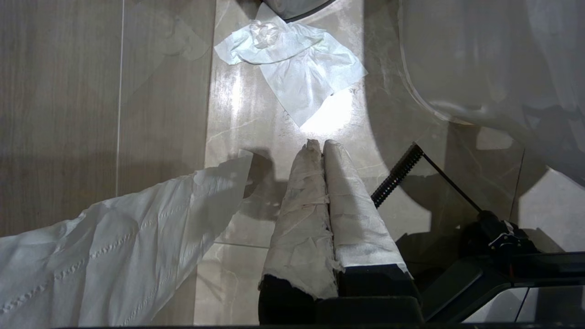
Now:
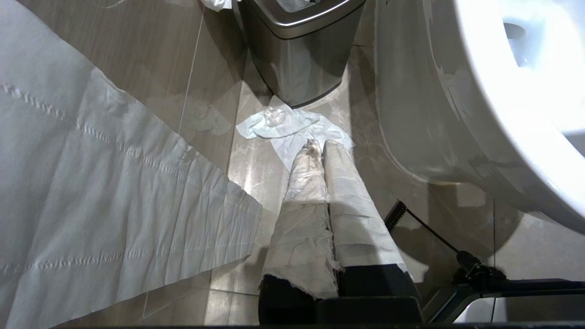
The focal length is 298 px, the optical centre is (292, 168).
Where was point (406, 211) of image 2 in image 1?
[422, 156]
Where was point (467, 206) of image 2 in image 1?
[491, 149]
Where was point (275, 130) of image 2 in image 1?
[266, 54]
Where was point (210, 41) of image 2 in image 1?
out of view
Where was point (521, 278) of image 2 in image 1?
[536, 226]
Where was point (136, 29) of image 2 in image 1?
out of view
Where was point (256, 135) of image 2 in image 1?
[241, 60]
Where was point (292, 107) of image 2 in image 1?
[287, 20]
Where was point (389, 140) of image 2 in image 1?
[411, 68]
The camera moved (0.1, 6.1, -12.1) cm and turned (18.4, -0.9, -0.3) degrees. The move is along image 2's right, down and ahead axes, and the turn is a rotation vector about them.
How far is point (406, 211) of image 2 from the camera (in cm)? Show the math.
Match in image 1: (422, 156)
Lens distortion: small
Corrected for the turn = (422, 156) rotated by (-18.4, 0.9, 0.3) degrees = (433, 255)
Disparity in y = 255 - 211 = 44 px
Pixels from centre = 255 - 168 = 87 px
Depth = (focal length * move down - pixels from centre * move ahead) / disparity = (298 * 6.1 - 87 * (-12.1)) / 44 = (1817.8 - (-1052.7)) / 44 = 2870.5 / 44 = 65.2 cm
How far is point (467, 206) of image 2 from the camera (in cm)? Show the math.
Match in image 1: (491, 149)
Lens distortion: small
Corrected for the turn = (491, 149) rotated by (-18.4, 0.9, 0.3) degrees = (504, 248)
Disparity in y = 248 - 206 = 42 px
Pixels from centre = 248 - 168 = 80 px
Depth = (focal length * move down - pixels from centre * move ahead) / disparity = (298 * 6.1 - 80 * (-12.1)) / 42 = (1817.8 - (-968)) / 42 = 2785.8 / 42 = 66.3 cm
